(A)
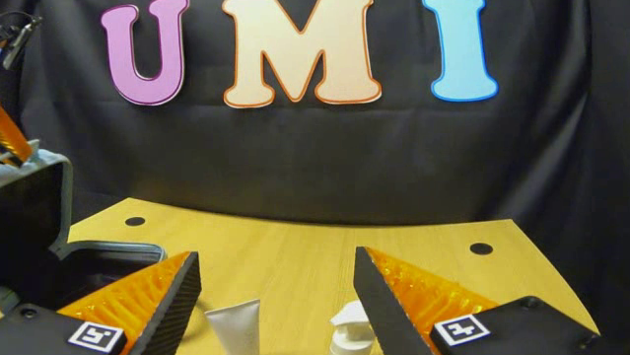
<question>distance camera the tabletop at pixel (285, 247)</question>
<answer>The depth is 746 millimeters.</answer>
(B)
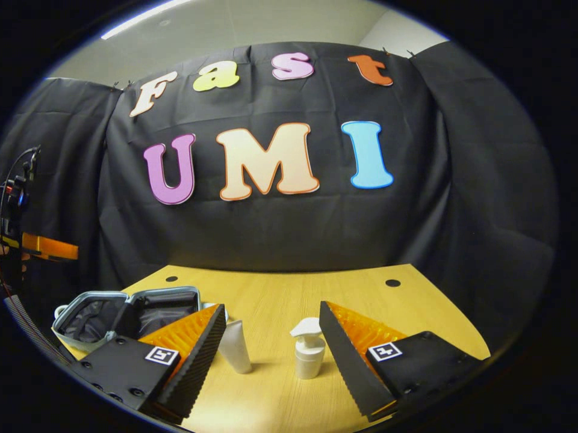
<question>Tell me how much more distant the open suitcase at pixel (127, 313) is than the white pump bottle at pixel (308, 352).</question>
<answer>The open suitcase at pixel (127, 313) sits 98 millimeters further back.</answer>
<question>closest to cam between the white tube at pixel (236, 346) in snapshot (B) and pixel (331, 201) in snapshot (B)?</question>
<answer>The white tube at pixel (236, 346) in snapshot (B) is nearer.</answer>
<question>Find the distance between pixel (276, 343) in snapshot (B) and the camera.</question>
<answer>372 millimeters or so.</answer>
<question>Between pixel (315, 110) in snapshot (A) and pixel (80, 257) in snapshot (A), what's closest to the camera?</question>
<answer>Pixel (80, 257) in snapshot (A) is the nearer one.</answer>
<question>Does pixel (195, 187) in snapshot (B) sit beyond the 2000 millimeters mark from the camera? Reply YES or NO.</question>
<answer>NO</answer>
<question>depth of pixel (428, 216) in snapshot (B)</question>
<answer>703 millimeters or so.</answer>
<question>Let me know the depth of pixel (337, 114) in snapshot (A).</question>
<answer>Looks like 729 millimeters.</answer>
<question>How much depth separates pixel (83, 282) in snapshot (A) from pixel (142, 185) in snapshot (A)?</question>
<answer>Around 389 millimeters deeper.</answer>
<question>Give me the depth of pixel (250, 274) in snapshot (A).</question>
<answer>Depth: 634 millimeters.</answer>
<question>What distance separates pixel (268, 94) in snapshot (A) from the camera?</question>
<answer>724 millimeters from the camera.</answer>
